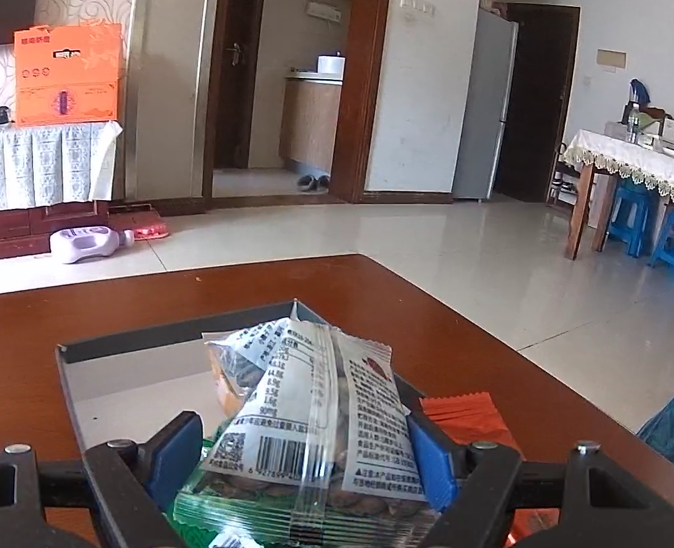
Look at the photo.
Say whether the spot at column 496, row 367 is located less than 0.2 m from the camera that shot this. No
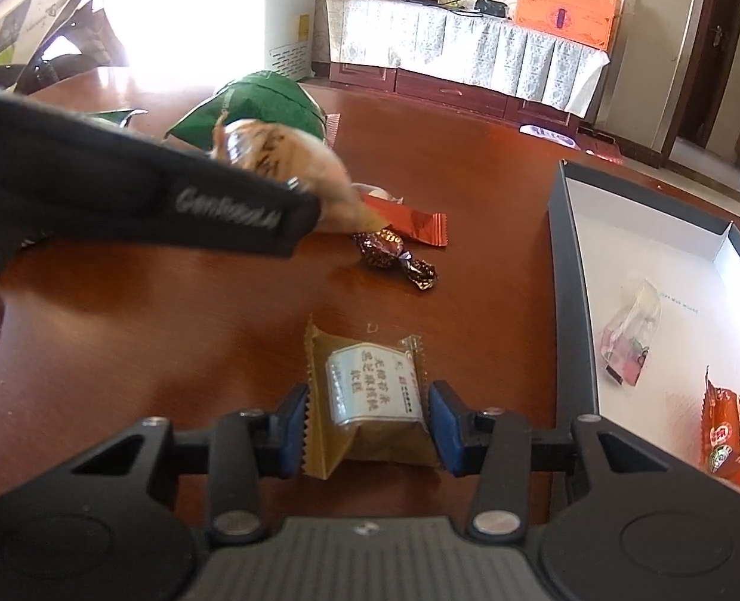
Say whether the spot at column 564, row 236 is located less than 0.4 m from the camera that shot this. Yes
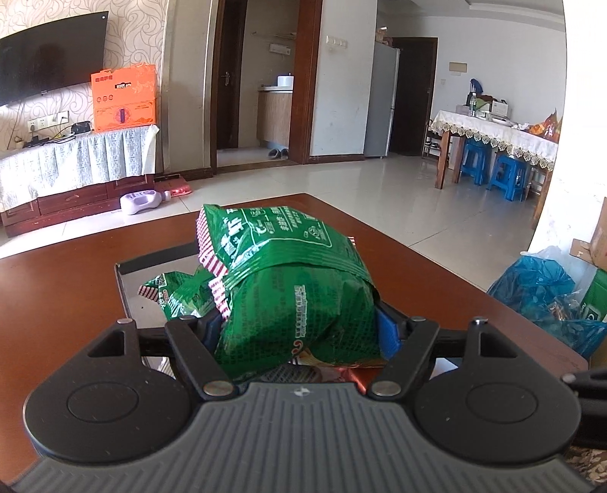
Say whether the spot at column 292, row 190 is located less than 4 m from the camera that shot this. Yes
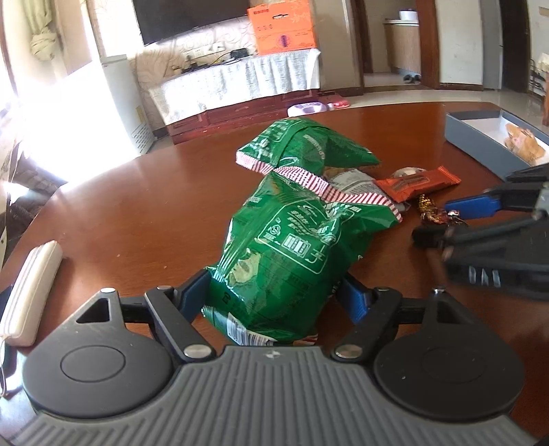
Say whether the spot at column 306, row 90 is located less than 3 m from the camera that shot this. Yes
